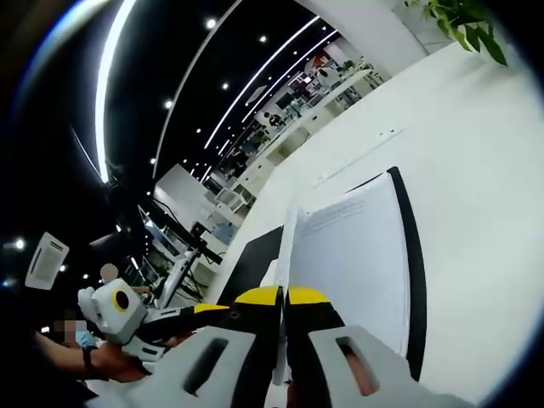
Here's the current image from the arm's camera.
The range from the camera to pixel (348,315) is 0.15 metres.
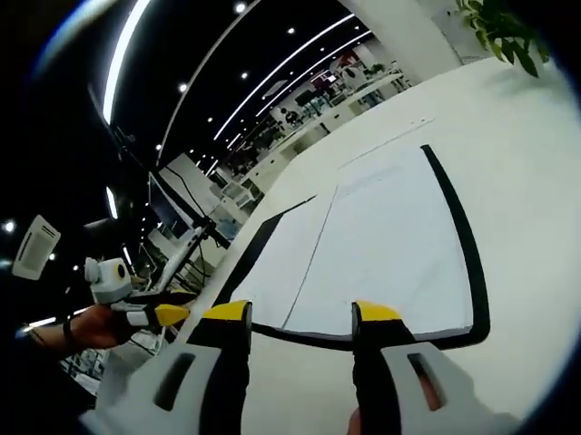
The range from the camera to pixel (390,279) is 0.15 metres.
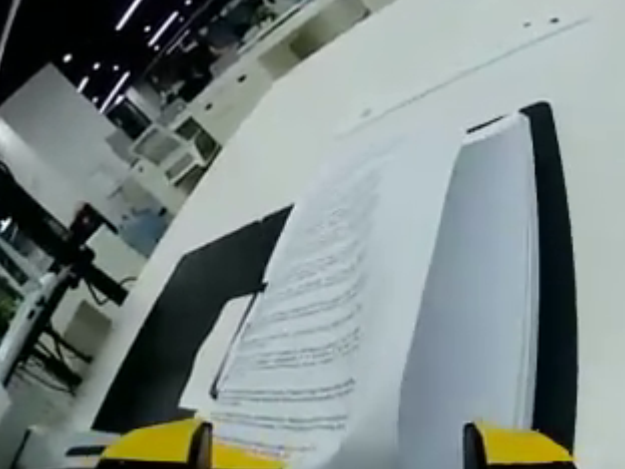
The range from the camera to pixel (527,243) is 0.17 metres.
